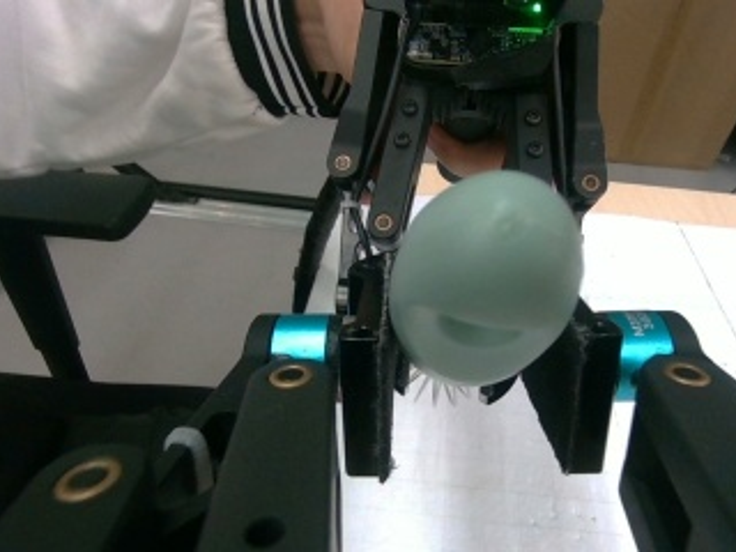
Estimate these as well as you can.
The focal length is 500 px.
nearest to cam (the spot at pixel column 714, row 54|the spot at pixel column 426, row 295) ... spot at pixel column 426, row 295
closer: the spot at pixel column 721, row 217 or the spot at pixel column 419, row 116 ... spot at pixel column 419, row 116
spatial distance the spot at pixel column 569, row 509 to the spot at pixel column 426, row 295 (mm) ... 299
